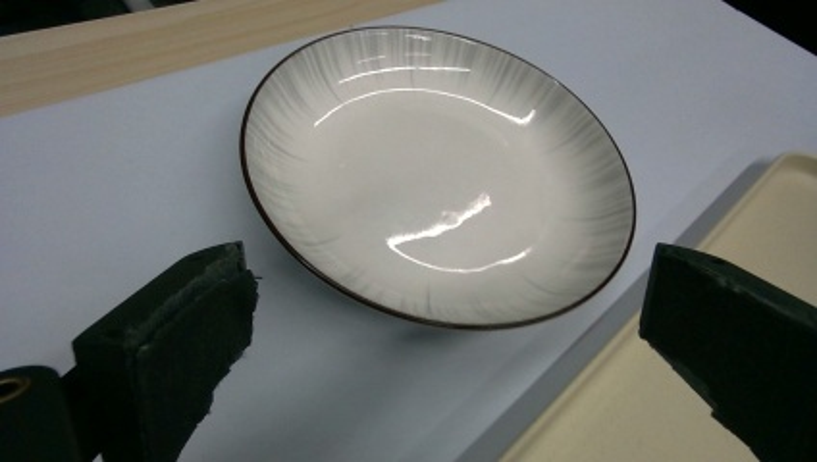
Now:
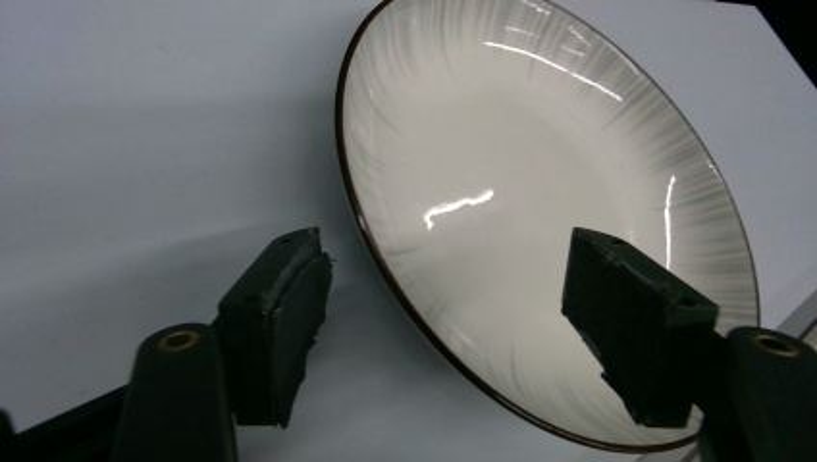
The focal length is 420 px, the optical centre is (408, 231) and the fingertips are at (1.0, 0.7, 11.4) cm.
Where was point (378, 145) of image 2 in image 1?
[286, 173]
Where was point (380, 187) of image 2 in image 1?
[291, 202]
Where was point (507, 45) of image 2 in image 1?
[385, 68]
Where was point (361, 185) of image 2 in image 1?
[272, 203]
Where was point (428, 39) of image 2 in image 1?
[314, 86]
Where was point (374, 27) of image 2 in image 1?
[261, 96]
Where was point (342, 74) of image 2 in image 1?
[242, 135]
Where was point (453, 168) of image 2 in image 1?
[360, 173]
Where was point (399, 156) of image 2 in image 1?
[309, 177]
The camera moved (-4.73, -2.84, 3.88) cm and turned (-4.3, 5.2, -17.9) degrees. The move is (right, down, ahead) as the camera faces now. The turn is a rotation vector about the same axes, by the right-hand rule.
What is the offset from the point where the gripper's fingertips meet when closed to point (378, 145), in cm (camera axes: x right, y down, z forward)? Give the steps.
Same point in image 1: (286, 173)
Lens distortion: small
With the camera's turn undone = (286, 173) rotated by (4.3, -5.2, 17.9) degrees = (272, 96)
Disparity in x = 272 - 378 = -106 px
Pixels from centre = 272 - 408 = -136 px
Depth = (focal length * move right - pixels from centre * move ahead) / disparity = (420 * (-4.73) - (-136) * 3.88) / (-106) = (-1986.6 - (-527.68)) / (-106) = -1458.92 / (-106) = 13.8 cm
Right of the camera = (x - centre x) * depth / focal length = (378 - 408) * 13.8 / 420 = -1.0 cm
Down from the camera = (y - centre y) * depth / focal length = (145 - 231) * 13.8 / 420 = -2.8 cm
From the fingertips = (right, down, depth) - fingertips = (-1.0, -2.8, 13.8) - (1.0, 0.7, 11.4) = (-2.0, -3.5, 2.4) cm
Between the fingers? no
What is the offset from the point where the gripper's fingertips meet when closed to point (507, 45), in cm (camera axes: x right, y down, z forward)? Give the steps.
Same point in image 1: (385, 68)
Lens distortion: small
With the camera's turn undone = (385, 68) rotated by (4.3, -5.2, 17.9) degrees = (404, 25)
Disparity in x = 404 - 507 = -103 px
Pixels from centre = 404 - 408 = -4 px
Depth = (focal length * move right - pixels from centre * move ahead) / disparity = (420 * (-4.73) - (-4) * 3.88) / (-103) = (-1986.6 - (-15.52)) / (-103) = -1971.08 / (-103) = 19.1 cm
Right of the camera = (x - centre x) * depth / focal length = (507 - 408) * 19.1 / 420 = 4.5 cm
Down from the camera = (y - centre y) * depth / focal length = (45 - 231) * 19.1 / 420 = -8.5 cm
From the fingertips = (right, down, depth) - fingertips = (4.5, -8.5, 19.1) - (1.0, 0.7, 11.4) = (3.5, -9.2, 7.7) cm
Between the fingers? no
